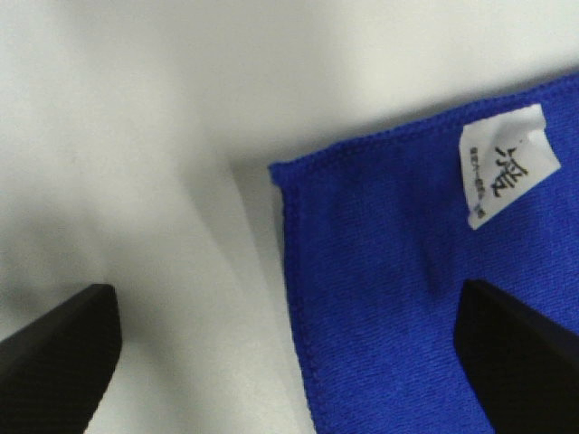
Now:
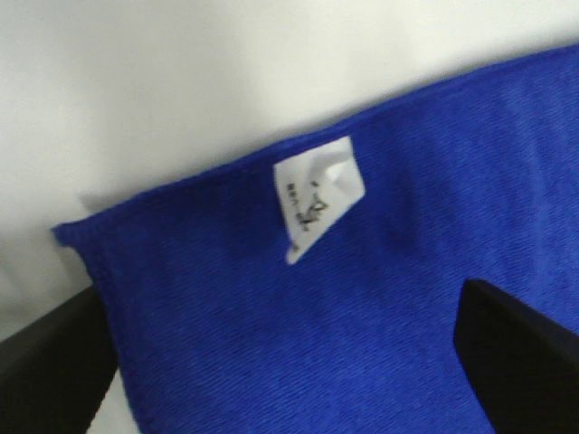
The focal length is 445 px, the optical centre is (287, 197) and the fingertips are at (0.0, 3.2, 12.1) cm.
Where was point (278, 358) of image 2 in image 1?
[434, 321]
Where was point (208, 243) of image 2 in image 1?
[385, 199]
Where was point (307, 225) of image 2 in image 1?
[498, 191]
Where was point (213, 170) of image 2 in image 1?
[404, 127]
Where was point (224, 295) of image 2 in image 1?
[391, 251]
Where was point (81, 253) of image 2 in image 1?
[284, 193]
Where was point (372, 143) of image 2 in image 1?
[561, 114]
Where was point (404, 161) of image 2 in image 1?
out of view
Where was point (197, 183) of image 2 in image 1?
[389, 138]
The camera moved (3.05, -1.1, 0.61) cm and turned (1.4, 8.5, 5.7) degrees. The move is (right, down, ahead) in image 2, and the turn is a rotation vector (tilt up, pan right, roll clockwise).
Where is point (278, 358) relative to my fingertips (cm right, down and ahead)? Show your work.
Match in image 1: (434, 321)
Lens distortion: small
With the camera's turn undone = (434, 321) rotated by (-1.4, -8.5, -5.7) degrees = (376, 316)
Disparity in x = 376 - 278 = 98 px
Pixels from centre = 376 - 287 = 89 px
Depth = (focal length * move right - pixels from centre * move ahead) / disparity = (445 * 3.05 - 89 * 0.61) / 98 = (1357.25 - 54.29) / 98 = 1302.96 / 98 = 13.3 cm
Right of the camera = (x - centre x) * depth / focal length = (278 - 287) * 13.3 / 445 = -0.3 cm
Down from the camera = (y - centre y) * depth / focal length = (358 - 197) * 13.3 / 445 = 4.8 cm
Offset = (right, down, depth) - fingertips = (-0.3, 4.8, 13.3) - (0.0, 3.2, 12.1) = (-0.3, 1.6, 1.2) cm
Between the fingers? no
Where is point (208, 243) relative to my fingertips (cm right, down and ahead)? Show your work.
Match in image 1: (385, 199)
Lens distortion: small
With the camera's turn undone = (385, 199) rotated by (-1.4, -8.5, -5.7) degrees = (318, 203)
Disparity in x = 318 - 208 = 110 px
Pixels from centre = 318 - 287 = 31 px
Depth = (focal length * move right - pixels from centre * move ahead) / disparity = (445 * 3.05 - 31 * 0.61) / 110 = (1357.25 - 18.91) / 110 = 1338.34 / 110 = 12.2 cm
Right of the camera = (x - centre x) * depth / focal length = (208 - 287) * 12.2 / 445 = -2.2 cm
Down from the camera = (y - centre y) * depth / focal length = (243 - 197) * 12.2 / 445 = 1.3 cm
Offset = (right, down, depth) - fingertips = (-2.2, 1.3, 12.2) - (0.0, 3.2, 12.1) = (-2.2, -1.9, 0.1) cm
Between the fingers? maybe
